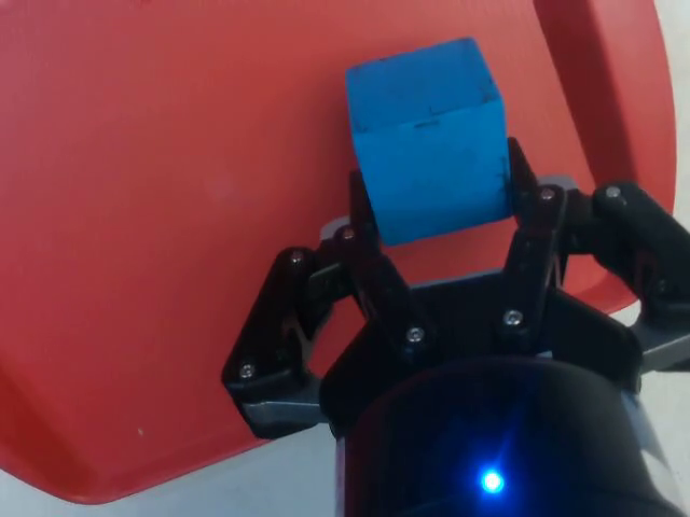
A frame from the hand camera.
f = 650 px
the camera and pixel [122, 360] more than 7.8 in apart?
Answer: yep
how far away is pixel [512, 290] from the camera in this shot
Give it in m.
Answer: around 0.145 m
